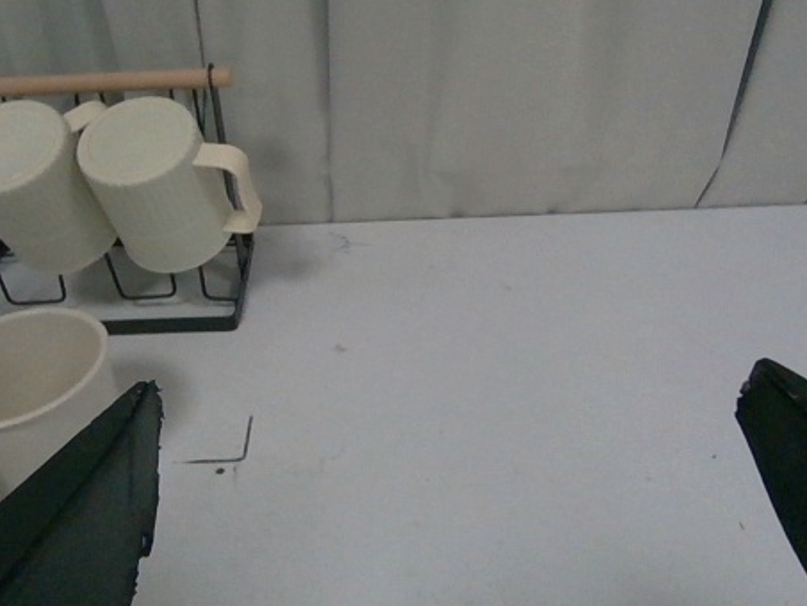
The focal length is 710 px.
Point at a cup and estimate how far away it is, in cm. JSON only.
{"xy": [146, 163], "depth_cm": 42.6}
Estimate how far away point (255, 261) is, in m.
0.61
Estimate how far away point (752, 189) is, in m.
0.64
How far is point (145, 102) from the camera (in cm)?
45.3
